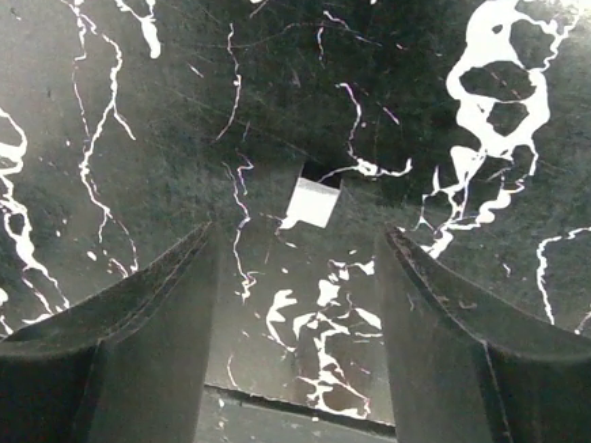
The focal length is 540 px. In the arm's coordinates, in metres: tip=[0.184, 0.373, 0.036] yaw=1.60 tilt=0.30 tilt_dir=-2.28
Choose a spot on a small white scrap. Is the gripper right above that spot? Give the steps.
Small white scrap: pixel (314, 200)
Spot straight below the gripper: (307, 208)
Offset right in the image ≈ 0.002 m
Offset up in the image ≈ 0.004 m
Image right, in the arm's axes = (cos(yaw), sin(yaw)) = (cos(1.60), sin(1.60)) = (-0.029, 1.000)
Image up, in the arm's axes = (-sin(yaw), cos(yaw)) = (-1.000, -0.029)
Move = offset right × image right + offset up × image up = 0.002 × (-0.029, 1.000) + 0.004 × (-1.000, -0.029) = (-0.004, 0.002) m
Goal = tip + move = (0.184, 0.373) + (-0.004, 0.002) = (0.180, 0.375) m
Length of the move = √((-0.004)² + 0.002²) = 0.004 m
Lined up (within 0.02 m)? 0.004 < 0.02, so yes
